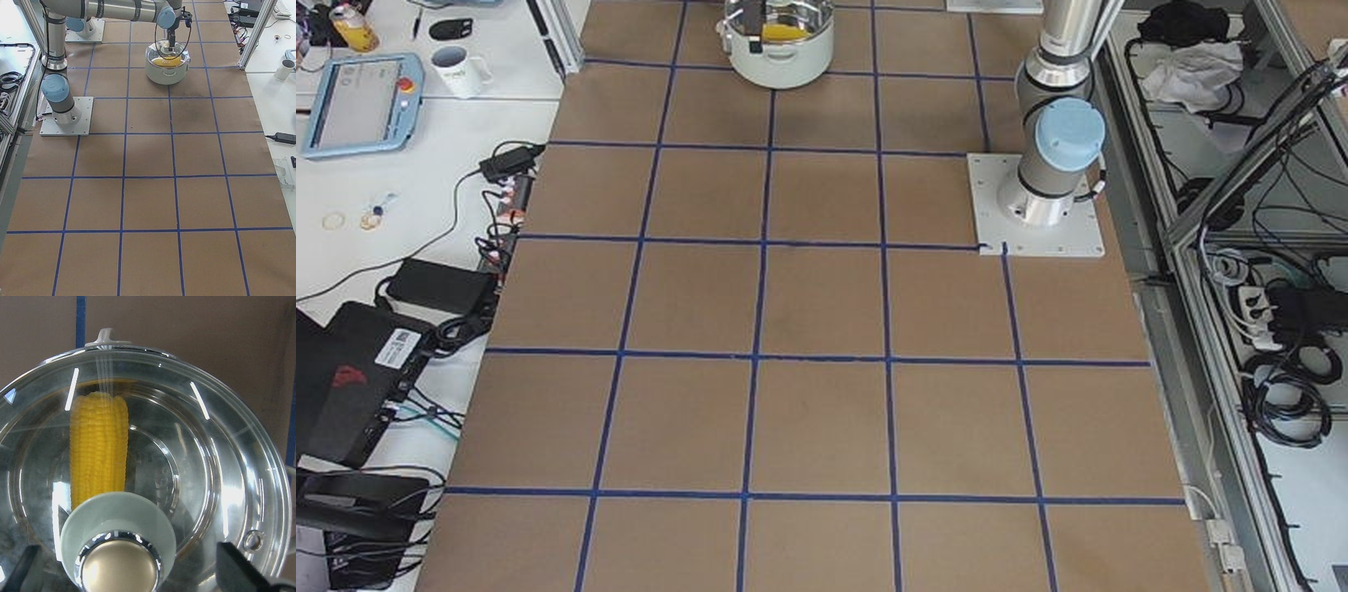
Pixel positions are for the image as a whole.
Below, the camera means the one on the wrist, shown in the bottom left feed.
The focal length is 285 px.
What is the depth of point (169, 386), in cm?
20.4
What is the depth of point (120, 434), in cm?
24.0
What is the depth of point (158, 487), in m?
0.304
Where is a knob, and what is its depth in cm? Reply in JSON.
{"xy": [120, 567], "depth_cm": 14.1}
